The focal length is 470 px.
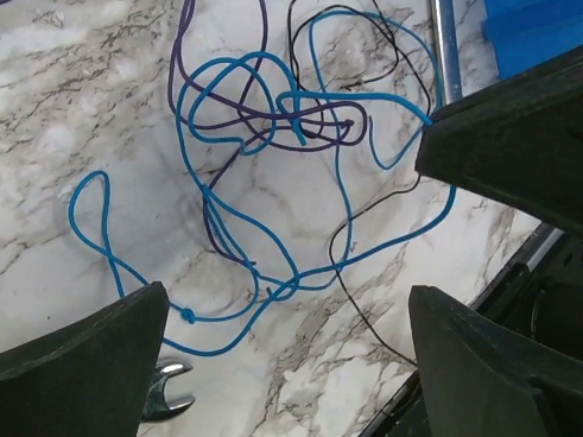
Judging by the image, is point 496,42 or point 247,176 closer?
point 247,176

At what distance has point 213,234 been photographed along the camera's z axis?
23.0cm

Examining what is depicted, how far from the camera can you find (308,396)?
26.6cm

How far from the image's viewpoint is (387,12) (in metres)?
0.285

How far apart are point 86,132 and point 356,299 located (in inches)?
6.85

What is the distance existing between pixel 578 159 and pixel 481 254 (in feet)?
0.842

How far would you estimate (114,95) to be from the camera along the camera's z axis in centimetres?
20.3

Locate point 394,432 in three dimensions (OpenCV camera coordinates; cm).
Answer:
(7.0, 14.5, 30.4)

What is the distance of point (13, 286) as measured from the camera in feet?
0.606

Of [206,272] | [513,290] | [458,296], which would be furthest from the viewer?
[513,290]

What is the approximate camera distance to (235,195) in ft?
0.772

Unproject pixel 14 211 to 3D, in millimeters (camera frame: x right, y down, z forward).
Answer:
(-107, -2, 184)

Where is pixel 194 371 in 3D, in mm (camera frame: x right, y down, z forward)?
(-48, 75, 227)

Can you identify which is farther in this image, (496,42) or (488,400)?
(496,42)

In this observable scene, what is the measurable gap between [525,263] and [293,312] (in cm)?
23.0

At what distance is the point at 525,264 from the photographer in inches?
14.91

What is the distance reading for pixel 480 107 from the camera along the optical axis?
0.374ft

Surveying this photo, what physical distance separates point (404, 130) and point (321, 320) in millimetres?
131

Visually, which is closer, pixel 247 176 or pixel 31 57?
pixel 31 57

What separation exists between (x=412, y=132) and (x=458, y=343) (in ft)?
0.726

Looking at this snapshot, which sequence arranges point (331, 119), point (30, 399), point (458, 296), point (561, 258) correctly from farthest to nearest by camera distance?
1. point (561, 258)
2. point (458, 296)
3. point (331, 119)
4. point (30, 399)

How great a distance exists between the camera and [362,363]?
0.287 metres

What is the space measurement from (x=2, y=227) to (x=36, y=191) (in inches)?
0.71
